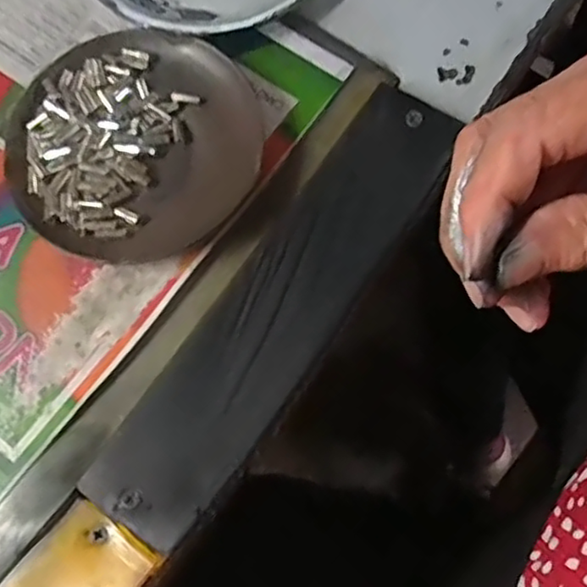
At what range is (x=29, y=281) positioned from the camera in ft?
1.03

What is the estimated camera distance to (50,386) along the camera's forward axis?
0.29 m

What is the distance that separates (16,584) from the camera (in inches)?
10.59

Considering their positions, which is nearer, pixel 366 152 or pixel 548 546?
pixel 366 152

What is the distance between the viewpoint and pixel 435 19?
0.33 meters

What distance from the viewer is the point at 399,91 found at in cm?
31.5

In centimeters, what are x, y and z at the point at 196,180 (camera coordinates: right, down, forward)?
(-4.3, -5.1, 30.8)

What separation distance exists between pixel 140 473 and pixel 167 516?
2.1cm

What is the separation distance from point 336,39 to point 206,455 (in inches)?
8.48

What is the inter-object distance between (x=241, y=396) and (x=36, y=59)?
20.7cm

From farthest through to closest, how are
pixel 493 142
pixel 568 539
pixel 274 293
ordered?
pixel 568 539 → pixel 274 293 → pixel 493 142

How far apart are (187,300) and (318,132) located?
102 mm

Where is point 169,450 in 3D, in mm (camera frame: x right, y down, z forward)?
(-49, 64, 270)

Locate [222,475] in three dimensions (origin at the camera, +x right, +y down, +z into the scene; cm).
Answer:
(-2.8, 7.4, 26.5)

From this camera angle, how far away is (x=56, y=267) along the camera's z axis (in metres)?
0.31

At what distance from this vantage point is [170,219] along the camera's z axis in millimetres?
304

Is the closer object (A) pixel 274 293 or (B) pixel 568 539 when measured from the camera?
(A) pixel 274 293

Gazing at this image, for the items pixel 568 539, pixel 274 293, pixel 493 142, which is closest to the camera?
pixel 493 142

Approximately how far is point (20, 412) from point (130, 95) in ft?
0.50

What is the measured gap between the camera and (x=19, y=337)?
11.99 inches

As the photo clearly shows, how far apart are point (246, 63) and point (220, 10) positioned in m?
0.03

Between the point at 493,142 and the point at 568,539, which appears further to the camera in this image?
the point at 568,539

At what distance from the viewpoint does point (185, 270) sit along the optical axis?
0.30 meters
